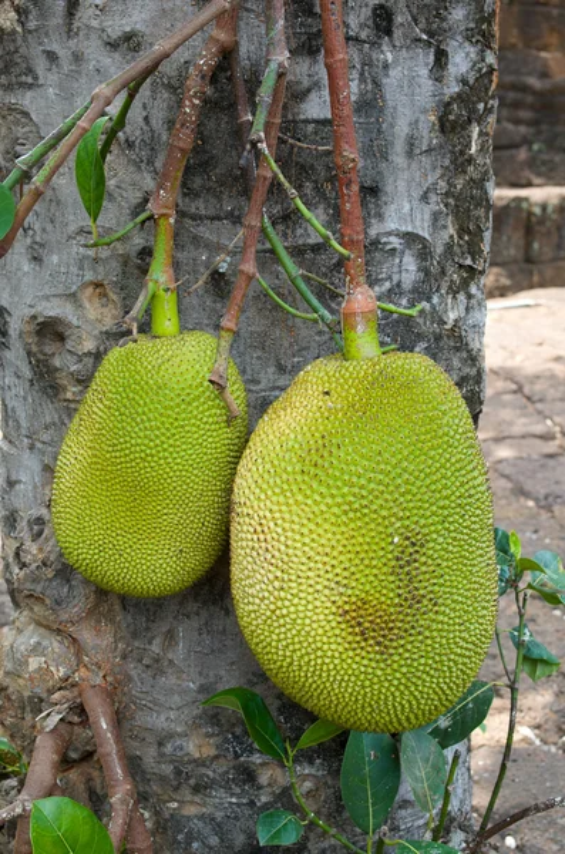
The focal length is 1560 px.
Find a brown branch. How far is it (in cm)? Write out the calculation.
Position in the image: (191, 114)
Edges: (155, 215), (235, 7)
Apparent size = √((235 - 155)² + (215 - 7)²) = 223 px
Actual size ≈ 21.4 cm
Distance = focal length × actual size / apparent size = 1560 × 21.4 / 223 = 149.7 cm
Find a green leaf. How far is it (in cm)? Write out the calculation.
Position in the image: (91, 171)
Edges: (91, 221), (98, 118)
Apparent size = √((98 - 91)² + (221 - 118)²) = 103 px
Actual size ≈ 9.9 cm
Distance = focal length × actual size / apparent size = 1560 × 9.9 / 103 = 149.9 cm
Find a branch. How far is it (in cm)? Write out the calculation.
Position in the image: (171, 182)
Edges: (154, 333), (222, 14)
Apparent size = √((222 - 154)² + (333 - 14)²) = 326 px
Actual size ≈ 31.9 cm
Distance = focal length × actual size / apparent size = 1560 × 31.9 / 326 = 152.7 cm
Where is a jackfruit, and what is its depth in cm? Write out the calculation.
Position in the image: (367, 544)
Edges: (359, 362), (373, 729)
Apparent size = √((373 - 359)² + (729 - 362)²) = 367 px
Actual size ≈ 34.1 cm
Distance = focal length × actual size / apparent size = 1560 × 34.1 / 367 = 144.9 cm
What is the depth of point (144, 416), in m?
1.503
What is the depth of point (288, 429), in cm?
148.2
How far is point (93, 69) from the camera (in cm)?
161.2
